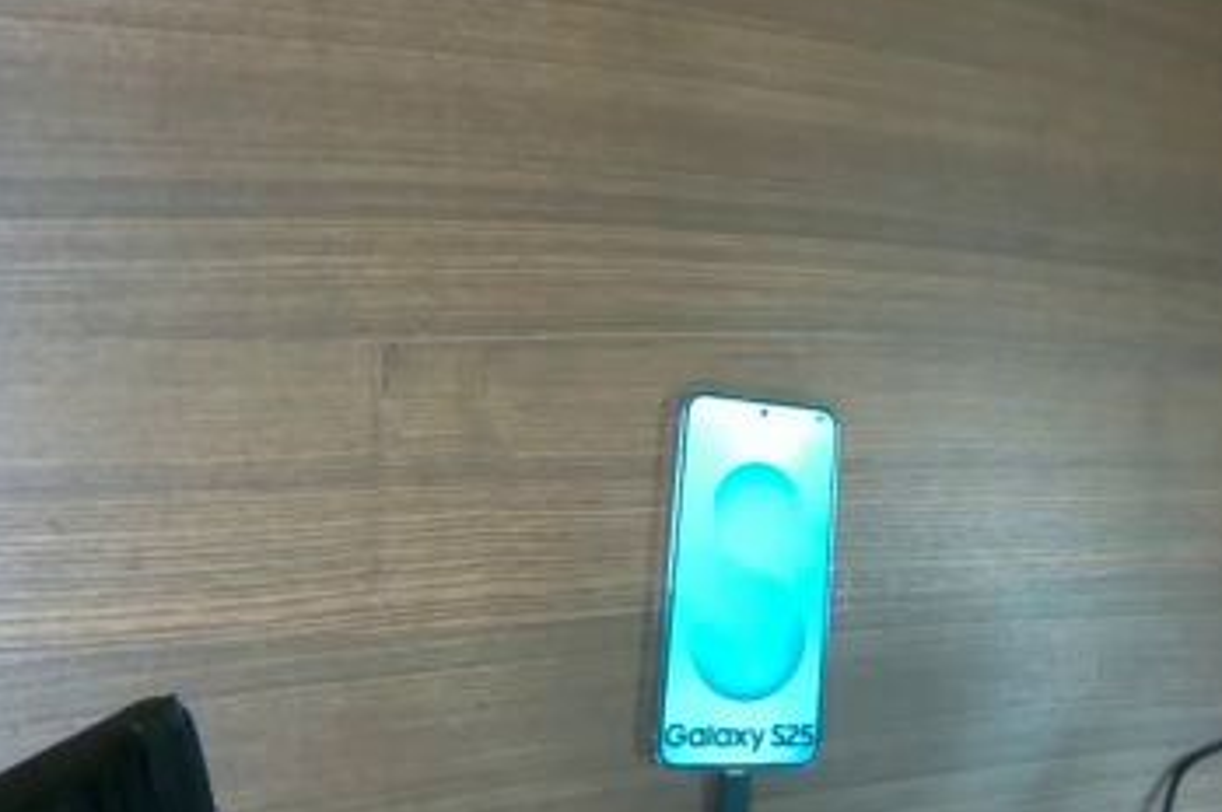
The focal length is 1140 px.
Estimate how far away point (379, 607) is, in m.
0.398
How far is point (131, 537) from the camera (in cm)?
36.7
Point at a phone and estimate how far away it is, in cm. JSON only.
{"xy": [758, 449], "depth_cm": 46.3}
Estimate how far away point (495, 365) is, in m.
0.427
